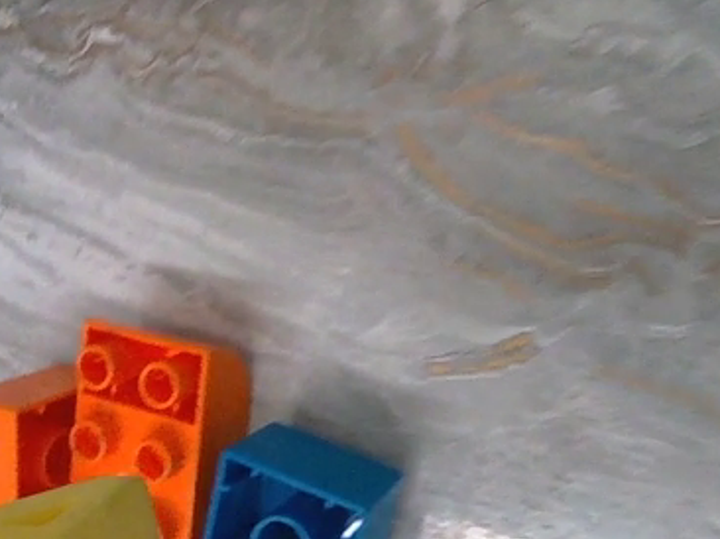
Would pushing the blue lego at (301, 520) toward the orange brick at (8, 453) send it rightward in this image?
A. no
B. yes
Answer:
A.
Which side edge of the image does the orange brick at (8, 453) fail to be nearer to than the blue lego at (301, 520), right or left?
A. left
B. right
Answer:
B.
